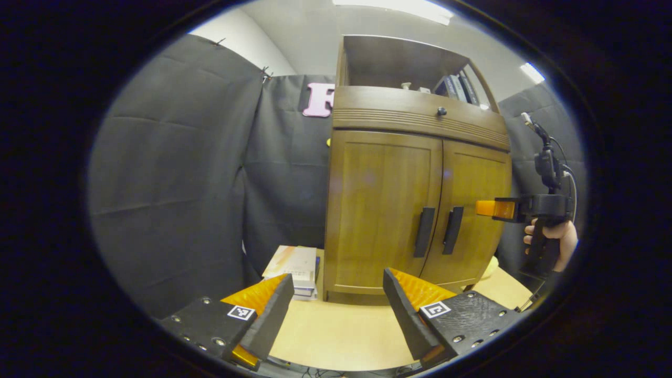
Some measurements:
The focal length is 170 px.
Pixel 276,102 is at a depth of 120.2cm.
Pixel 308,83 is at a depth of 116.6cm.
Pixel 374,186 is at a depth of 37.1cm.
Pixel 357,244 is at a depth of 39.4cm.
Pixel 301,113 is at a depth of 120.0cm.
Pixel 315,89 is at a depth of 118.6cm.
